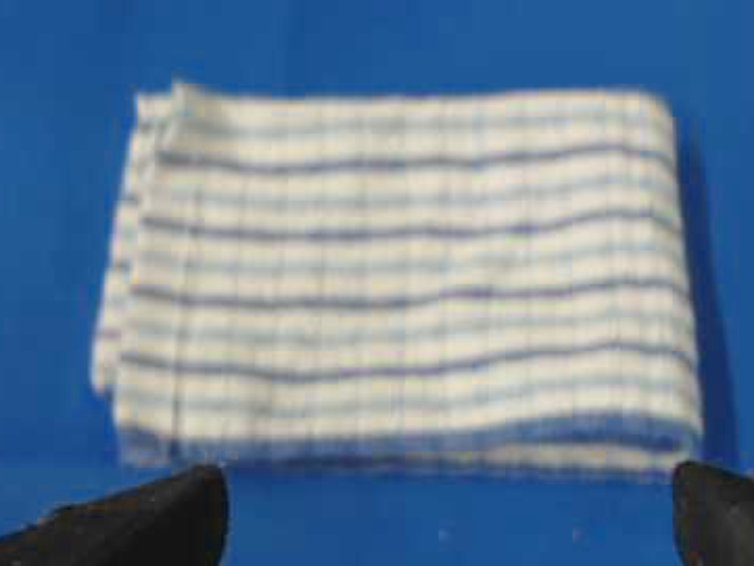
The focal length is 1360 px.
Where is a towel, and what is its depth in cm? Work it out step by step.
Position in the image: (406, 274)
Edges: (104, 279), (714, 288)
Size in the image = √((714 - 104)² + (288 - 279)²) = 610 px
Actual size ≈ 19.0 cm
Distance from the camera = focal length × actual size / size in the image = 1360 × 19.0 / 610 = 42.4 cm
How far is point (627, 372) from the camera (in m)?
0.383
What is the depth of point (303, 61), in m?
0.473
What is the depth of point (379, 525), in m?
0.384
